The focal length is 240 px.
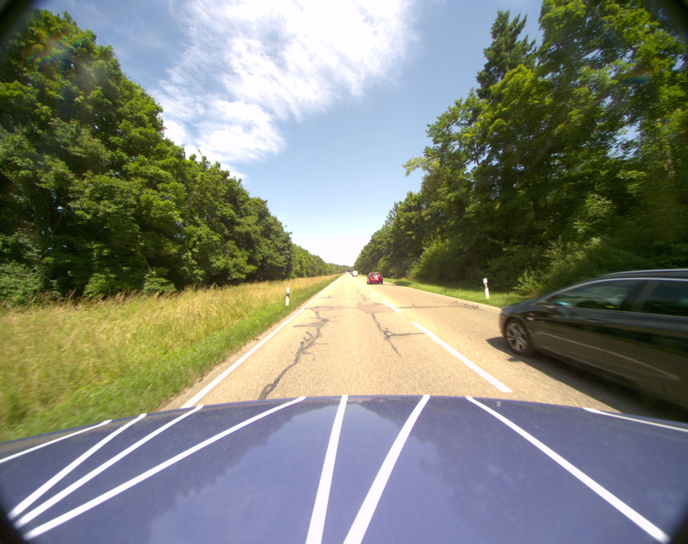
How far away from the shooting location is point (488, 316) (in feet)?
29.5

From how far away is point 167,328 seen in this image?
206 inches

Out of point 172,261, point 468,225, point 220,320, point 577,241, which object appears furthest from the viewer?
point 172,261

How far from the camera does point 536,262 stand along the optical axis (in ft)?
47.6

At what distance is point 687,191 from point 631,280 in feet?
11.1

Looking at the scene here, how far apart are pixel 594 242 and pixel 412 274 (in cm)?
2557

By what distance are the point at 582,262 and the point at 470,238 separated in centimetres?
888

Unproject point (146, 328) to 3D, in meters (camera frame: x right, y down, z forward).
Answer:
(-4.77, 1.28, 5.79)

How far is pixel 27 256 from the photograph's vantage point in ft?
51.3

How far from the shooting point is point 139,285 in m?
15.9

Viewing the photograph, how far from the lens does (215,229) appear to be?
23.0 meters

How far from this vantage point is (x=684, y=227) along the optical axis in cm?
759

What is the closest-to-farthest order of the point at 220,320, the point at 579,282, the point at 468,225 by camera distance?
the point at 220,320 → the point at 579,282 → the point at 468,225

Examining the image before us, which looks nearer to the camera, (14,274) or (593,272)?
(593,272)

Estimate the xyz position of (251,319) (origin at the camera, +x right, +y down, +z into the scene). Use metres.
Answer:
(-3.64, 1.76, 9.41)

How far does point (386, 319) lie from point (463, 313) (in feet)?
11.6

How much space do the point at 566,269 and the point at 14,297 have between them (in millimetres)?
29797

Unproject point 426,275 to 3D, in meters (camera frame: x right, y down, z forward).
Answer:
(10.64, 0.03, 31.68)

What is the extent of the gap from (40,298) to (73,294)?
2.10 metres

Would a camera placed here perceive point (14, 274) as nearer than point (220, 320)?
No

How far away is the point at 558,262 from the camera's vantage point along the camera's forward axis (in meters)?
12.3

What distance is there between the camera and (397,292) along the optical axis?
19893 mm

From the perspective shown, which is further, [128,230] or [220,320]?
[128,230]
